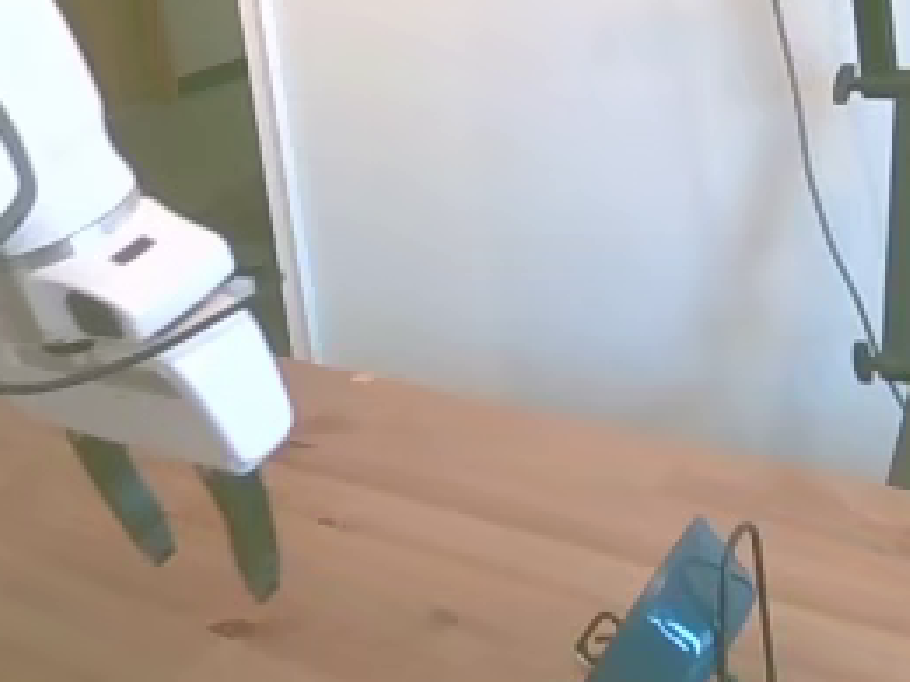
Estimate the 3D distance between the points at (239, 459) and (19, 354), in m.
0.168
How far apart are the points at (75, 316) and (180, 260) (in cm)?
5.4
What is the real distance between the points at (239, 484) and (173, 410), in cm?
5.9
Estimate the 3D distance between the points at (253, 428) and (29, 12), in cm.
21.2
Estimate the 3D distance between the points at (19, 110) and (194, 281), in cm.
10.8
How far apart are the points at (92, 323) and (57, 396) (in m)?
0.118
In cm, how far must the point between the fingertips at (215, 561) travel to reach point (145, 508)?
5.0
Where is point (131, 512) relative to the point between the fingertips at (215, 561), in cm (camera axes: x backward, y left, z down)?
-1.0, 4.7, -2.4
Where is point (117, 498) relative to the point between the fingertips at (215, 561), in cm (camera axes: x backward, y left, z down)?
-1.3, 5.5, -3.1
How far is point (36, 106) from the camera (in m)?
0.606
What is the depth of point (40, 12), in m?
0.614
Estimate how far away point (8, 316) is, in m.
0.646
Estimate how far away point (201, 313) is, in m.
0.622
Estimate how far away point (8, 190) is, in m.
0.579
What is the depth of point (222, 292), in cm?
63.4
